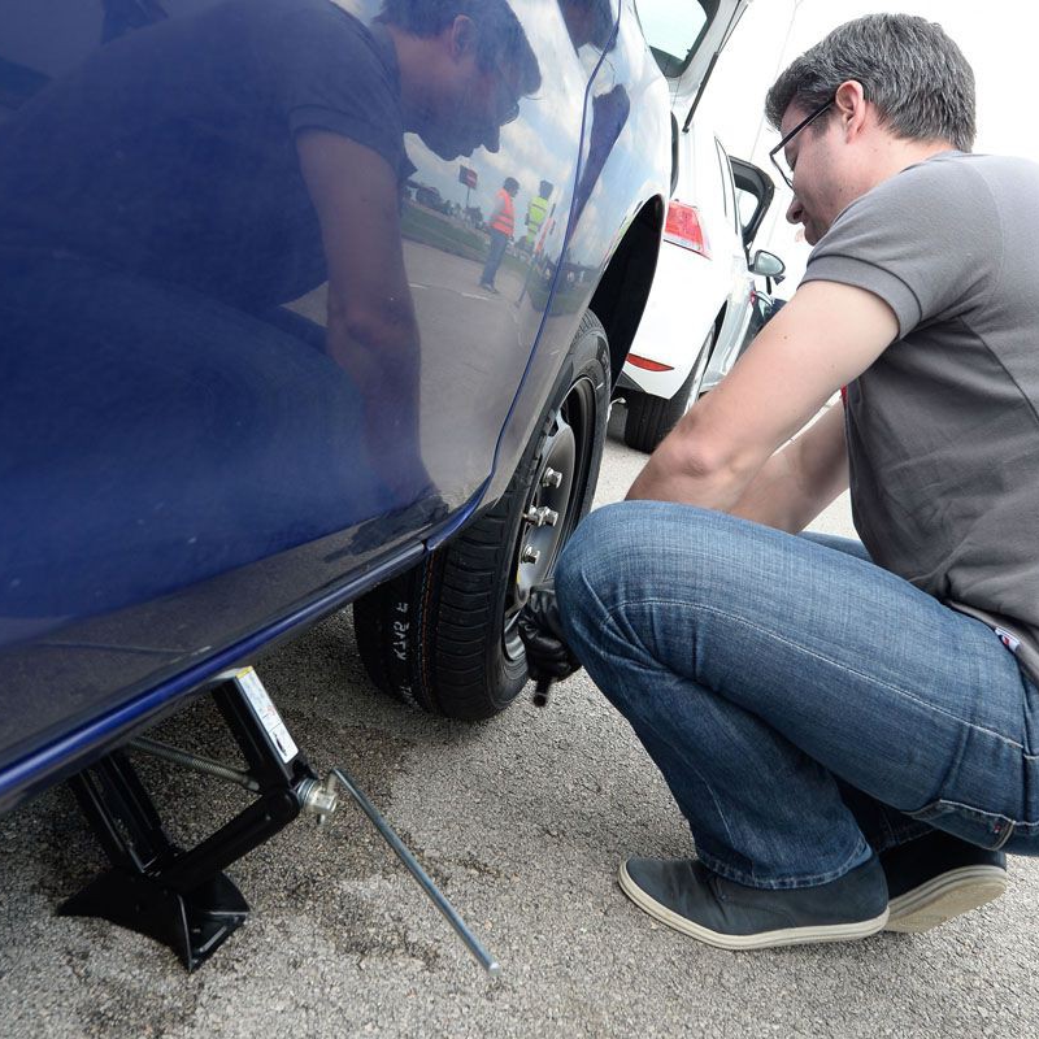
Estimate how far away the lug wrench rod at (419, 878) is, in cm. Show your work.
Edges: (335, 768), (495, 972)
Actual span ≈ 28.8 cm
Span in pixels = sqrt((495 - 335)^2 + (972 - 768)^2) = 259 px
Focal length ≈ 1020 px
Depth = focal length * actual span / span in pixels = 1020 * 28.8 / 259 = 113.4 cm
